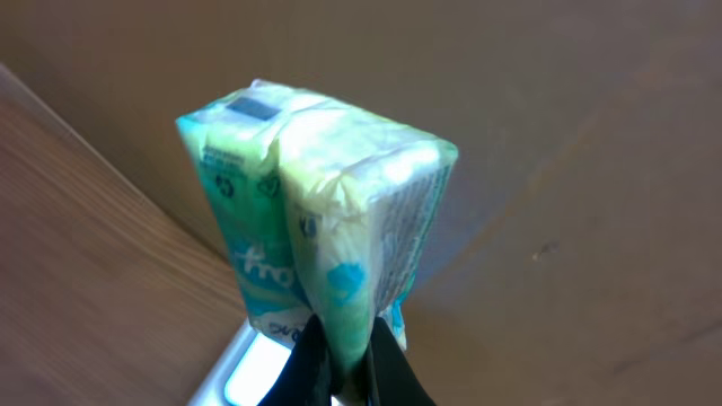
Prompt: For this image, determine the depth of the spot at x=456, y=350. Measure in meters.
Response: Somewhere near 0.320 m.

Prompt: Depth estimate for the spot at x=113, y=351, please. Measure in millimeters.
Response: About 294 mm.

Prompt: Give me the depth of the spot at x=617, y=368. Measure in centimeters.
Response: 25.7 cm, roughly.

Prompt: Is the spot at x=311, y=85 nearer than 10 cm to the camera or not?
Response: No

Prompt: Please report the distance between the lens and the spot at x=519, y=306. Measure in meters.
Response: Around 0.269 m.

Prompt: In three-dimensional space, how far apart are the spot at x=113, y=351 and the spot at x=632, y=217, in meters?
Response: 0.382 m or so.

